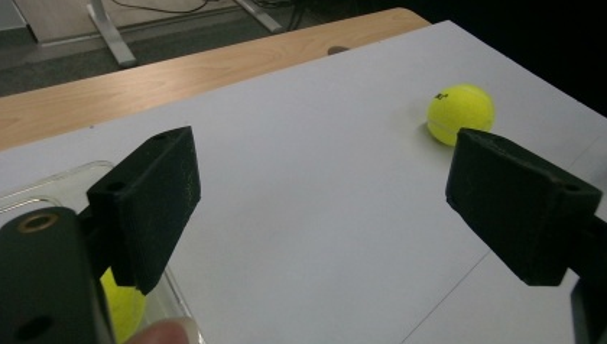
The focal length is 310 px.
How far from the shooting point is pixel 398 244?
26.5 centimetres

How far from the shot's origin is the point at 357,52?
1.473ft

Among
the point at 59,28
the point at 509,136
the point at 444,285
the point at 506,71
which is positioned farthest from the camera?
the point at 59,28

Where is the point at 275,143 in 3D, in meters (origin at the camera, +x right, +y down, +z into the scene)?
(-0.028, -0.028, 0.313)

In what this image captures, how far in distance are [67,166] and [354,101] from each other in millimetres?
296

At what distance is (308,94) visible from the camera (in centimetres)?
37.2

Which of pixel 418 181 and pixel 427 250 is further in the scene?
pixel 418 181

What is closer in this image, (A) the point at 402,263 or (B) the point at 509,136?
(A) the point at 402,263

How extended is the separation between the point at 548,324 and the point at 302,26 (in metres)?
1.871

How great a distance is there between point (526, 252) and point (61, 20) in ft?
6.587

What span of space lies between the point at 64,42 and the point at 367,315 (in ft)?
5.821

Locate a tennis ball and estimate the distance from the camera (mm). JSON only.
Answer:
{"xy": [122, 305], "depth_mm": 161}

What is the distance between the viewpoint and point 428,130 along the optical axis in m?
0.368

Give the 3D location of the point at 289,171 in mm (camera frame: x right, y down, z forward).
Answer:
(-13, -1, 294)

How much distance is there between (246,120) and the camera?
32.7 centimetres

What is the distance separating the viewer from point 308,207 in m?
0.273

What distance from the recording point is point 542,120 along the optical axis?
429 mm

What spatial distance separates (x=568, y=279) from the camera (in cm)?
27.7
